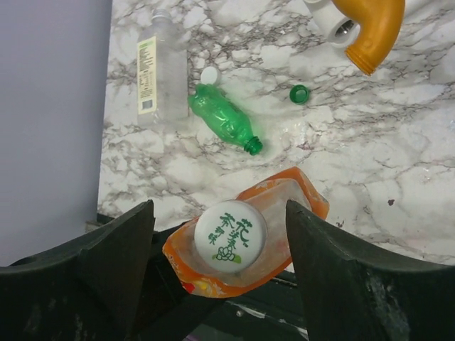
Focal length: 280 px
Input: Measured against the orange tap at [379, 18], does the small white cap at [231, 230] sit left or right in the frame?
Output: left
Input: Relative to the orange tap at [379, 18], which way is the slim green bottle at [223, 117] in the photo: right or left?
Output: left
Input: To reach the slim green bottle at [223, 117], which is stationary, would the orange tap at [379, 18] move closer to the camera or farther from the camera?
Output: farther
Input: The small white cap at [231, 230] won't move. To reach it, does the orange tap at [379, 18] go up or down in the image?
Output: down
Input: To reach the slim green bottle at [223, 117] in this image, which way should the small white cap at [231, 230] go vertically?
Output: up
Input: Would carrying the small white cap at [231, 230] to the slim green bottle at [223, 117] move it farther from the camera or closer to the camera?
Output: farther
